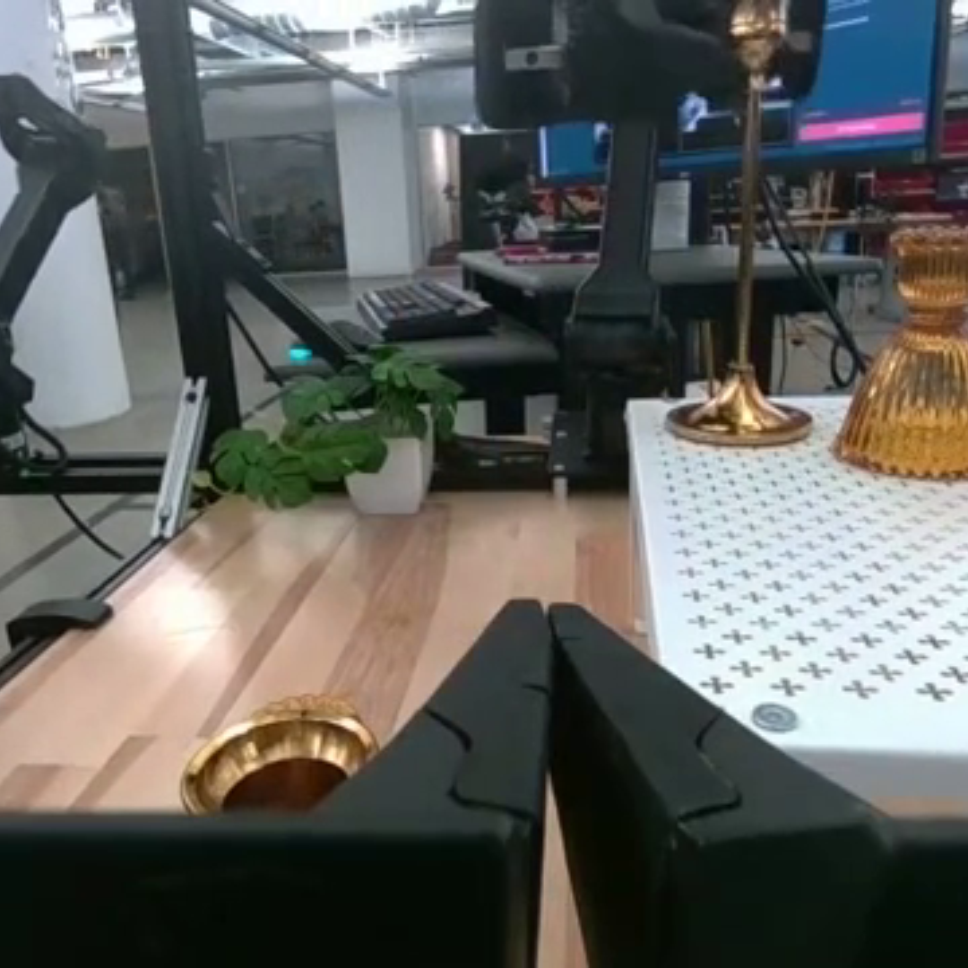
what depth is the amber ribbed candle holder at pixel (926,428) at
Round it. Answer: Around 0.33 meters
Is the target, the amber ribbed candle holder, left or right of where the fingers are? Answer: Right
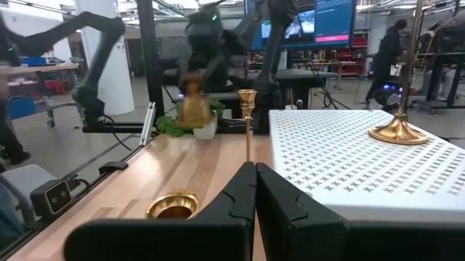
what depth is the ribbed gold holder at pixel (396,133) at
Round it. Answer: Around 0.30 meters
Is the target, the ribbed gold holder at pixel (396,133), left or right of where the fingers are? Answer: Right
